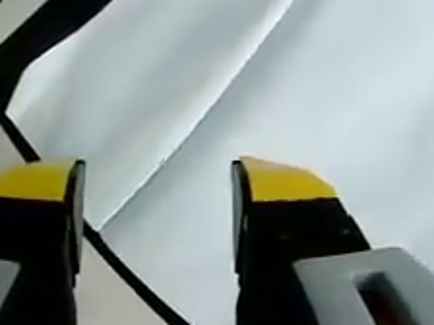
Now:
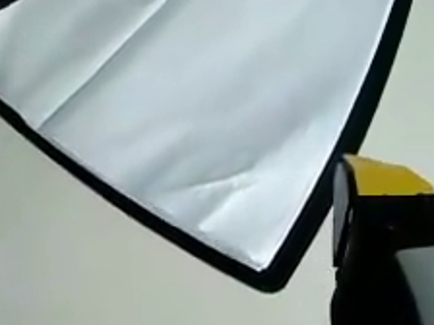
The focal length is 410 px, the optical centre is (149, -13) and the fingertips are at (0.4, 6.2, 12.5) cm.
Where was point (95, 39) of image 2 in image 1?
[196, 72]
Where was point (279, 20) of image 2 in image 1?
out of view
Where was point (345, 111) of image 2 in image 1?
out of view
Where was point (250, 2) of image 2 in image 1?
[411, 2]
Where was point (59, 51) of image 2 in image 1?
[143, 92]
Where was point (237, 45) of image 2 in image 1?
[407, 76]
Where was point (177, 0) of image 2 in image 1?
[304, 7]
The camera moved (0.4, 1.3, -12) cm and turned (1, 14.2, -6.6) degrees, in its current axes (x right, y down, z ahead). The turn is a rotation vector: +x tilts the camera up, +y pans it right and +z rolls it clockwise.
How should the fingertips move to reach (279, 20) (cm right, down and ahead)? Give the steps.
Same point in image 1: out of view, so can't triangulate
Depth ≈ 31.4 cm
Right of the camera ≈ 10.4 cm
Down from the camera ≈ 2.6 cm
From the fingertips = (right, down, depth) - fingertips = (10.4, 2.6, 31.4) - (0.4, 6.2, 12.5) = (10.0, -3.6, 18.9) cm
Between the fingers? no
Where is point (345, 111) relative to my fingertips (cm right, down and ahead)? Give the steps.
Same point in image 1: out of view, so can't triangulate
Depth ≈ 23.2 cm
Right of the camera ≈ 12.5 cm
Down from the camera ≈ 7.9 cm
From the fingertips = (right, down, depth) - fingertips = (12.5, 7.9, 23.2) - (0.4, 6.2, 12.5) = (12.1, 1.7, 10.7) cm
Between the fingers? no
